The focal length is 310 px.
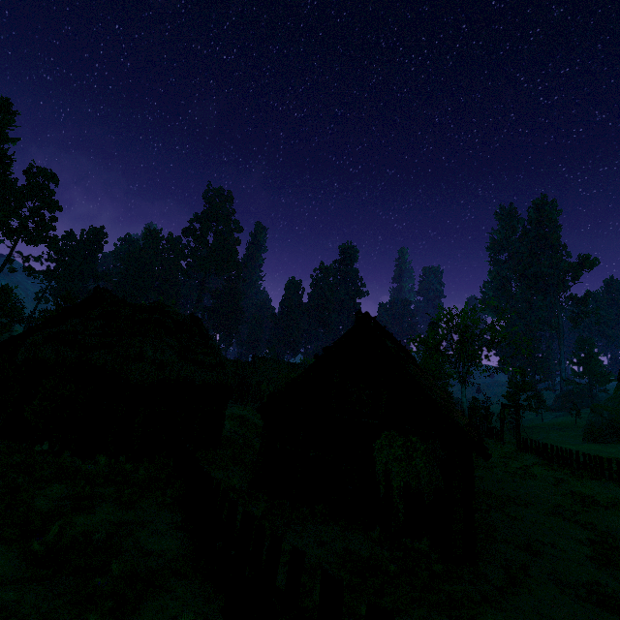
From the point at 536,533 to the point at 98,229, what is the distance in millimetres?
91840

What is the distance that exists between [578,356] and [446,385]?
38016mm

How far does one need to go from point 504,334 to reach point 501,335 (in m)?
0.32

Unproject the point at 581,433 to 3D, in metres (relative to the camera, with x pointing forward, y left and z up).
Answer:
(46.84, -41.06, -18.66)

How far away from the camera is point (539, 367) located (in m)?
78.2

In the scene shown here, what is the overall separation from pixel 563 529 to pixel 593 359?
7362 cm

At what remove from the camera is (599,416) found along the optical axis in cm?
4116

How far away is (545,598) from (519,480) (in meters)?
14.8

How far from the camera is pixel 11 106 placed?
46031 mm

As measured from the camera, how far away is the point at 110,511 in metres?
6.78

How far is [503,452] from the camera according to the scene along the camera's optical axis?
26.1 meters

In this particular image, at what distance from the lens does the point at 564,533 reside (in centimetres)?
1343

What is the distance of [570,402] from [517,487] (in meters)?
76.4

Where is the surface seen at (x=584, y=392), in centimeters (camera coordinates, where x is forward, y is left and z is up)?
(7494, -6639, -2002)

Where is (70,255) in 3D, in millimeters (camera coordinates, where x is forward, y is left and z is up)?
(65062, 50322, 11488)

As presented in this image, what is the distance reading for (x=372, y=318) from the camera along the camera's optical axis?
564 inches

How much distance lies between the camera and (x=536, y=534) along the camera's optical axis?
12844 millimetres

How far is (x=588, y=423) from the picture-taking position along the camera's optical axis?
41.6 meters
